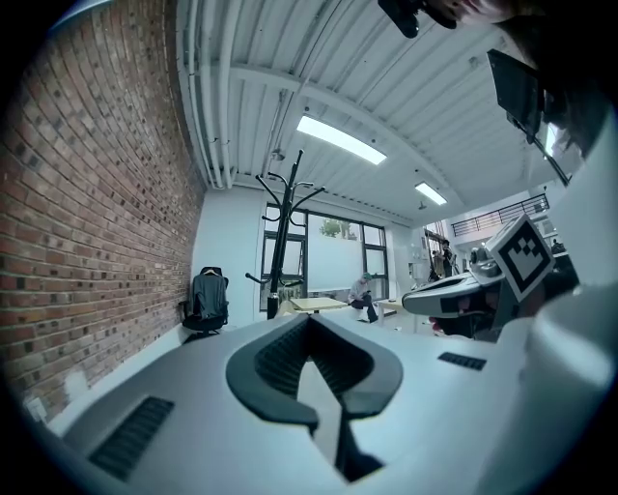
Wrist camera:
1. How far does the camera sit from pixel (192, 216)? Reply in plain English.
The camera sees pixel (192, 216) at a depth of 1.73 metres.
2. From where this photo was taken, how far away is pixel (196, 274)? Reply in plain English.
The distance between the lens and pixel (196, 274) is 1.90 metres.
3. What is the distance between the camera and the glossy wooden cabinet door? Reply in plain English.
I don't see the glossy wooden cabinet door anywhere in the frame.
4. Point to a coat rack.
(281, 242)
